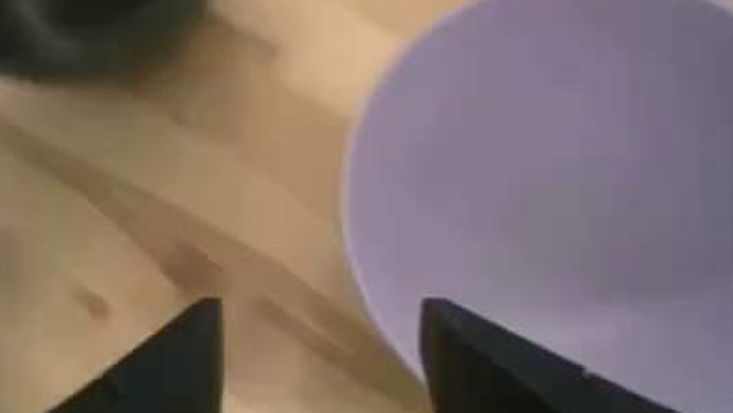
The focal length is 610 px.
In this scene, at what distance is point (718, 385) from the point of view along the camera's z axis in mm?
198

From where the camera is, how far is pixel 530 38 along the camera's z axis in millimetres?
219

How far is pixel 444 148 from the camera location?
0.765 ft

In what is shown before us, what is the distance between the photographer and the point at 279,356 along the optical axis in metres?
0.256

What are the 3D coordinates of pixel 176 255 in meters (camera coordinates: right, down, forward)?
(-0.087, 0.022, 0.267)

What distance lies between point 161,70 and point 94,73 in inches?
2.03

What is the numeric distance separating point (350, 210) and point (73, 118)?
16.9 cm

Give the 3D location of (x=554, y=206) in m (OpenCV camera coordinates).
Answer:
(0.074, 0.000, 0.258)

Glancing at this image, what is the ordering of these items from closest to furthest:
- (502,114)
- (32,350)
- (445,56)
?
(445,56), (502,114), (32,350)

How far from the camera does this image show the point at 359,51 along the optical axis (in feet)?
0.928

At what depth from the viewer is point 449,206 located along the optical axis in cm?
24.7

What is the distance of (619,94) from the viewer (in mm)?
234

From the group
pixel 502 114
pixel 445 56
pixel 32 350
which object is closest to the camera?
pixel 445 56

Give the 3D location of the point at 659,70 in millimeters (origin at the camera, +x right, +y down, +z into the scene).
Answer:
(99, -47, 224)

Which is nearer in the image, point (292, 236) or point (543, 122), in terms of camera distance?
point (543, 122)

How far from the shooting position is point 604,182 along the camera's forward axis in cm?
25.2

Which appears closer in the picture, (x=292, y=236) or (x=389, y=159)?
(x=389, y=159)

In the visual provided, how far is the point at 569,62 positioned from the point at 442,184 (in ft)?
0.201

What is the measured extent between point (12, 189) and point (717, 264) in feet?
0.979

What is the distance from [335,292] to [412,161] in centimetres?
7.1

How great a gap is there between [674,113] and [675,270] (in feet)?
0.187

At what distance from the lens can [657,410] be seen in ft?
0.241

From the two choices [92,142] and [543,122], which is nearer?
[543,122]
